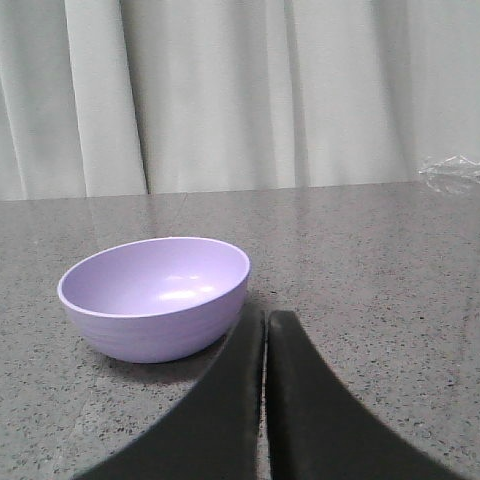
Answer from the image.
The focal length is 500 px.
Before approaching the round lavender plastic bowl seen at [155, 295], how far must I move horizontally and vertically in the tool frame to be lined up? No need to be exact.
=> Left 9 centimetres; down 13 centimetres.
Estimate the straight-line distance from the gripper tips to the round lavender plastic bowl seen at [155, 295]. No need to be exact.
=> Roughly 30 centimetres.
